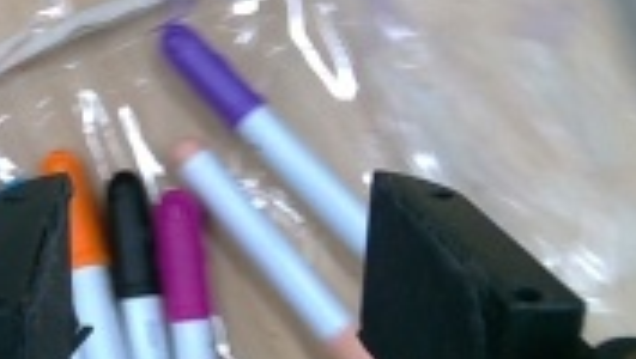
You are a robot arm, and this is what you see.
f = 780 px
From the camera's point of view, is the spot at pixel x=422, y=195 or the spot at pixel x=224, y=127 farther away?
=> the spot at pixel x=224, y=127
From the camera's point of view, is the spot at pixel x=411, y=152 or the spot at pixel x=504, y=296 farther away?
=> the spot at pixel x=411, y=152
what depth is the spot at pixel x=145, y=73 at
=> 30.1 cm
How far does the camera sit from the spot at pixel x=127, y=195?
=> 27.5 cm
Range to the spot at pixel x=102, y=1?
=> 30.4 cm
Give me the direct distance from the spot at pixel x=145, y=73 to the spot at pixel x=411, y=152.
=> 10.7 cm
